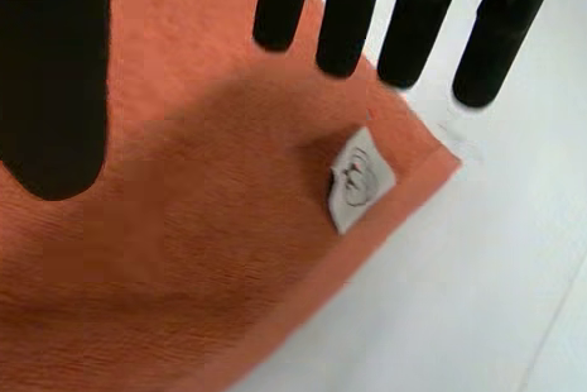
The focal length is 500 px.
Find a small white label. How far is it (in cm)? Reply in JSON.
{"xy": [359, 176], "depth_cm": 24.3}
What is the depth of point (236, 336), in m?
0.183
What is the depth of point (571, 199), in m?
0.325
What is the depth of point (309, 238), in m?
0.216
